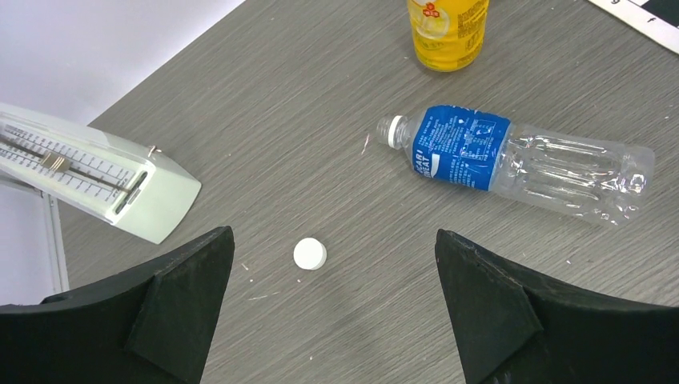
Judging by the image, how wide do you think the small white cap at (x=310, y=254) is?
(1) 1.3 inches (2) 0.3 inches (3) 0.7 inches (4) 2.6 inches
1
Please tell me the depth of the orange juice bottle at (x=446, y=20) as seen from the camera.
(1) 11.4 inches (2) 17.5 inches
1
Can you measure the small white cap at (x=310, y=254) to the orange juice bottle at (x=446, y=20)?
(1) 2.6 inches (2) 5.0 inches (3) 9.5 inches
3
